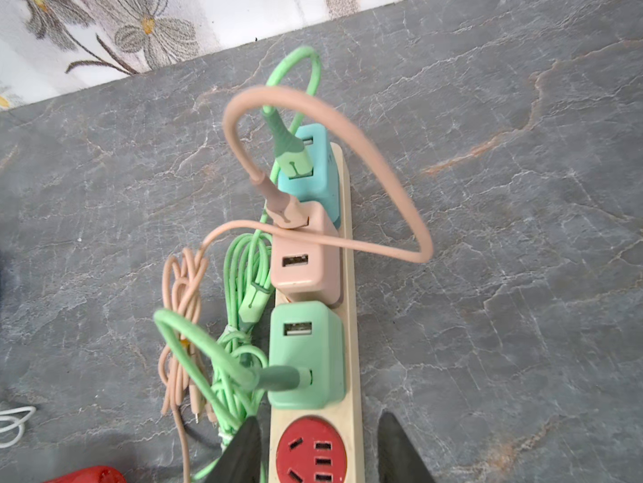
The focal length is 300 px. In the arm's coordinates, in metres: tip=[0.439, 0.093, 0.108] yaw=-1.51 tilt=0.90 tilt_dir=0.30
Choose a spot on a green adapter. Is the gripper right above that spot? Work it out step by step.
Green adapter: pixel (305, 325)
Going straight down, the gripper lands at: (351, 422)
Error right in the picture ≈ -0.016 m
Error up in the picture ≈ 0.040 m
Picture right, in the arm's axes = (cos(yaw), sin(yaw)) = (cos(-1.51), sin(-1.51)) = (0.061, -0.998)
Picture up, in the arm's axes = (-sin(yaw), cos(yaw)) = (0.998, 0.061)
Move = error right * picture right + error up * picture up = -0.016 * (0.061, -0.998) + 0.040 * (0.998, 0.061) = (0.039, 0.018) m
Target = tip + move = (0.439, 0.093) + (0.039, 0.018) = (0.478, 0.111) m
Length of the move = sqrt(0.039^2 + 0.018^2) = 0.043 m
Lined up (within 0.02 m)? 0.043 >= 0.02, so no
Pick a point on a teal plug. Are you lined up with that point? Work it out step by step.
Teal plug: pixel (317, 186)
Going straight down, the gripper lands at: (351, 422)
Error right in the picture ≈ -0.005 m
Error up in the picture ≈ 0.098 m
Picture right, in the arm's axes = (cos(yaw), sin(yaw)) = (cos(-1.51), sin(-1.51)) = (0.061, -0.998)
Picture up, in the arm's axes = (-sin(yaw), cos(yaw)) = (0.998, 0.061)
Move = error right * picture right + error up * picture up = -0.005 * (0.061, -0.998) + 0.098 * (0.998, 0.061) = (0.097, 0.011) m
Target = tip + move = (0.439, 0.093) + (0.097, 0.011) = (0.536, 0.104) m
Length of the move = sqrt(0.097^2 + 0.011^2) = 0.098 m
Lined up (within 0.02 m)? 0.098 >= 0.02, so no
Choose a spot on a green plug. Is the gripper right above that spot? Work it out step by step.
Green plug: pixel (293, 158)
Going straight down, the gripper lands at: (351, 422)
Error right in the picture ≈ -0.012 m
Error up in the picture ≈ 0.105 m
Picture right, in the arm's axes = (cos(yaw), sin(yaw)) = (cos(-1.51), sin(-1.51)) = (0.061, -0.998)
Picture up, in the arm's axes = (-sin(yaw), cos(yaw)) = (0.998, 0.061)
Move = error right * picture right + error up * picture up = -0.012 * (0.061, -0.998) + 0.105 * (0.998, 0.061) = (0.104, 0.018) m
Target = tip + move = (0.439, 0.093) + (0.104, 0.018) = (0.543, 0.111) m
Length of the move = sqrt(0.104^2 + 0.018^2) = 0.106 m
Lined up (within 0.02 m)? 0.106 >= 0.02, so no
